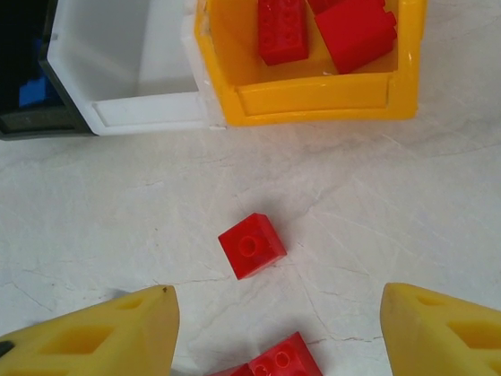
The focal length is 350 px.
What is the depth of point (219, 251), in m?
0.257
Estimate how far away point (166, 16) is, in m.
0.315
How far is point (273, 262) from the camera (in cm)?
23.6
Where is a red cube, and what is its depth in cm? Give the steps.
Pixel: (358, 30)
Edges: (327, 46), (391, 13)
Span in pixels = sqrt((391 - 327)**2 + (46 - 13)**2) = 72 px
True span ~ 4.2 cm
Depth = focal length * true span / span in pixels = 350 * 4.2 / 72 = 20.4 cm
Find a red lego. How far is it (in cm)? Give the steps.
Pixel: (252, 245)
Edges: (228, 259), (274, 231)
Span in pixels = sqrt((274 - 228)**2 + (259 - 231)**2) = 54 px
True span ~ 3.5 cm
Depth = focal length * true span / span in pixels = 350 * 3.5 / 54 = 22.7 cm
